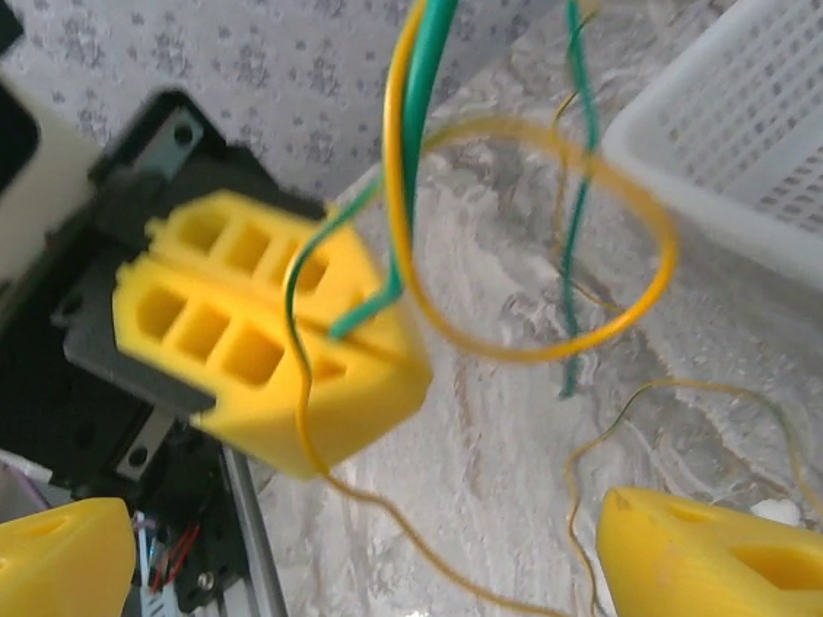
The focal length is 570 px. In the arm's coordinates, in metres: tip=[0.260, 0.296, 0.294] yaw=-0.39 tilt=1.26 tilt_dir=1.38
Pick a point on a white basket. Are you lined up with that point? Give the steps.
White basket: pixel (721, 136)
Going straight down, the gripper lands: below the picture
Gap right in the picture ≈ 0.146 m
Gap up in the picture ≈ 0.288 m
Picture right, in the arm's axes = (cos(yaw), sin(yaw)) = (cos(-0.39), sin(-0.39)) = (0.925, -0.380)
Picture up, in the arm's axes = (-sin(yaw), cos(yaw)) = (0.380, 0.925)
Move = gap right × picture right + gap up × picture up = 0.146 × (0.925, -0.380) + 0.288 × (0.380, 0.925) = (0.244, 0.211) m
New position = tip + move = (0.260, 0.296) + (0.244, 0.211) = (0.504, 0.507) m
Length of the move = √(0.244² + 0.211²) = 0.323 m
Lined up (within 0.02 m)? 0.323 ≥ 0.02, so no
